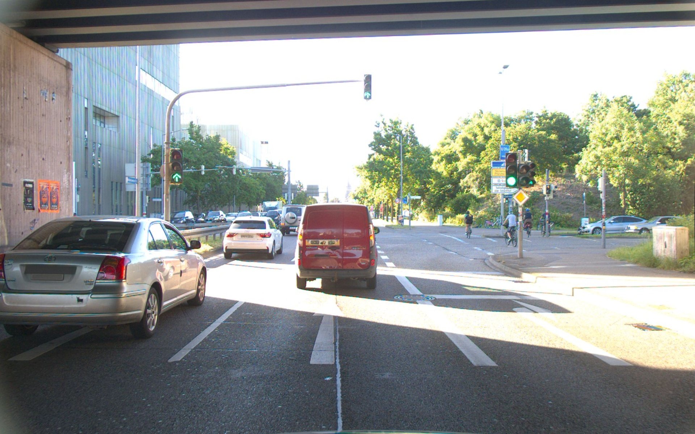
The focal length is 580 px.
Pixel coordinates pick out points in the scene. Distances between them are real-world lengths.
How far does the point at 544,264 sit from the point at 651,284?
16.9 feet

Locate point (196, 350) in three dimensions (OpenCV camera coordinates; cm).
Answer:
(-179, 149, 666)

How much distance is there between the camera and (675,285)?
454 inches

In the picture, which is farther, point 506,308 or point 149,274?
point 506,308

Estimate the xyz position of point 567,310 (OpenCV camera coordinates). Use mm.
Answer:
(3587, 1551, 9780)

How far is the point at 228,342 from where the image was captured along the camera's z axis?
713cm

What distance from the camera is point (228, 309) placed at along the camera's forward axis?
9.56 m

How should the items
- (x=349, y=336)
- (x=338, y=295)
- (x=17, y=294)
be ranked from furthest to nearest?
(x=338, y=295) > (x=349, y=336) > (x=17, y=294)

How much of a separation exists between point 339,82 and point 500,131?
48.9 metres

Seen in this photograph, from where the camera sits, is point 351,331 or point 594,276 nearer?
point 351,331

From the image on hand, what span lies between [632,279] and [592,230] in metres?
31.3

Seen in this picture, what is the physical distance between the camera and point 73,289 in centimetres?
615

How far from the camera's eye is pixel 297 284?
1213 cm

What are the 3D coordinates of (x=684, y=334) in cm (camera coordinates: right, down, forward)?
(445, 155, 785)

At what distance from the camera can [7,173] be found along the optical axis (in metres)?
11.1

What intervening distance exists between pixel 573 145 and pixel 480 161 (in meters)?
12.2

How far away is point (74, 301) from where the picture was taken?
6081 mm

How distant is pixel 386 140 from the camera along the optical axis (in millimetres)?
67060

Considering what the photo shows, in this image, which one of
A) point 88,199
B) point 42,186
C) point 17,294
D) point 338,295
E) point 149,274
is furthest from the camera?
point 88,199

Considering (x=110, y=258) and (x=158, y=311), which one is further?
(x=158, y=311)

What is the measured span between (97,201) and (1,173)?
5587 centimetres

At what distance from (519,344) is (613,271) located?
8615 millimetres

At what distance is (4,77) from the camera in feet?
36.1
